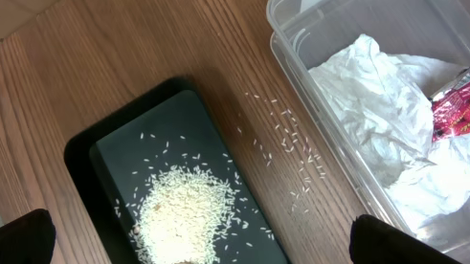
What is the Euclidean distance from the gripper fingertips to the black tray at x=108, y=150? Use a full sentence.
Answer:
The distance separating the black tray at x=108, y=150 from the fingertips is 338 mm.
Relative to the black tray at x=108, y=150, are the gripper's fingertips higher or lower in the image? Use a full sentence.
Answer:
In the image, the gripper's fingertips appear lower than the black tray at x=108, y=150.
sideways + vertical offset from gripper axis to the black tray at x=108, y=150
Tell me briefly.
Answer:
Go 126 mm to the left and 147 mm down.
